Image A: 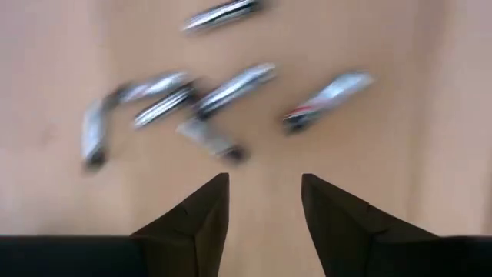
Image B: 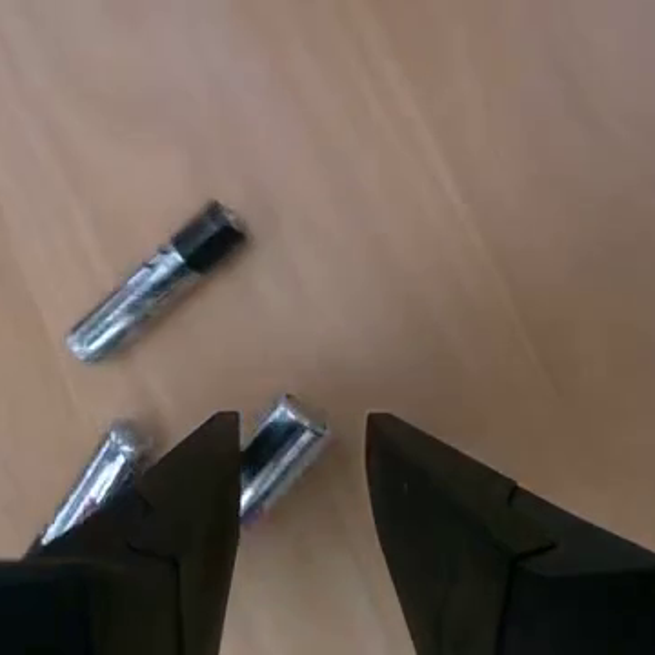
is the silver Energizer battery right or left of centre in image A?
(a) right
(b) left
(a) right

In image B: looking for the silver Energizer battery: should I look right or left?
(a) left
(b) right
(a) left

